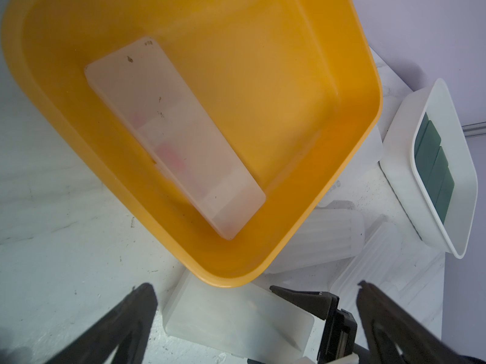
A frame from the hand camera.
For the yellow box located at (274, 62), what's the left/right correction for the gripper?
a) right by 20 millimetres
b) left by 20 millimetres
Answer: a)
Determine if the end effector, advanced 100 millimetres along its pointing direction, would still be short of the yellow box located at (274, 62).
a) Yes
b) No
Answer: a)
